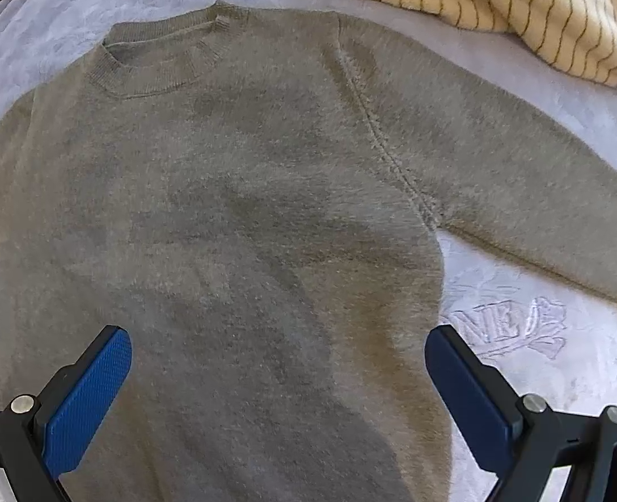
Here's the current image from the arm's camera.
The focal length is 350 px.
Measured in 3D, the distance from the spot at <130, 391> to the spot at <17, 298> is sixteen centimetres.
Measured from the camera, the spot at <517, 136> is twenty-four centimetres away.
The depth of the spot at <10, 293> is twenty-five centimetres.
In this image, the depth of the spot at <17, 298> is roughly twenty-five centimetres.
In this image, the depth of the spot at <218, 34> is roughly twenty-six centimetres.
